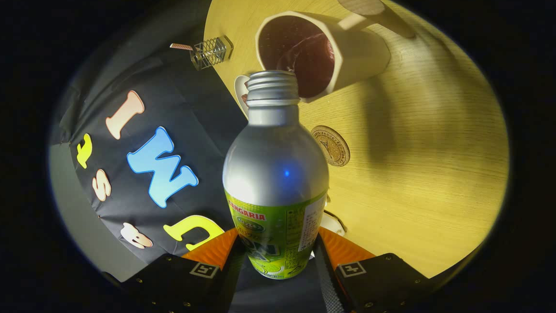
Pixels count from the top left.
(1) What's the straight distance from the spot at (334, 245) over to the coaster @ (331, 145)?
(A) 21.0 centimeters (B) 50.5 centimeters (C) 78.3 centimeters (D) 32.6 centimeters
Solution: (A)
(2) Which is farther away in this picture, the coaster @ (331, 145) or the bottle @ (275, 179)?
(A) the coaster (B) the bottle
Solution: (A)
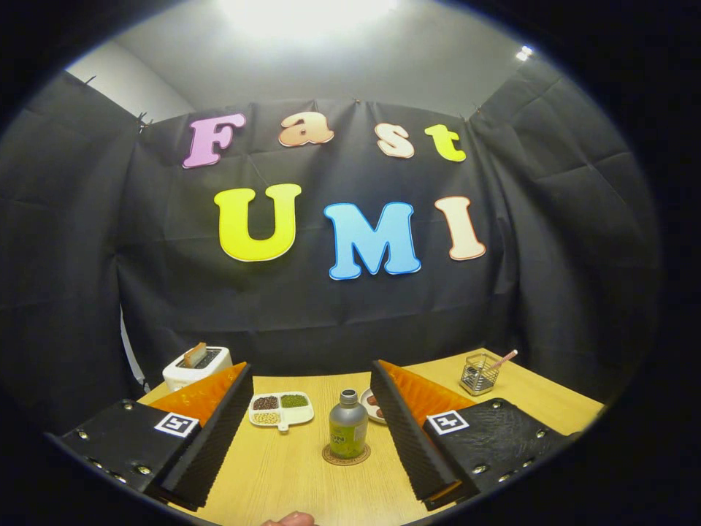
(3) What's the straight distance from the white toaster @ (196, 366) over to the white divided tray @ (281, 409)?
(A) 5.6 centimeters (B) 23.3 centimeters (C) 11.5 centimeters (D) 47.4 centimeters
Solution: (B)
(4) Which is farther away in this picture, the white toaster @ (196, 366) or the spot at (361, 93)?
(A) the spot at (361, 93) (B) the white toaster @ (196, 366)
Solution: (A)
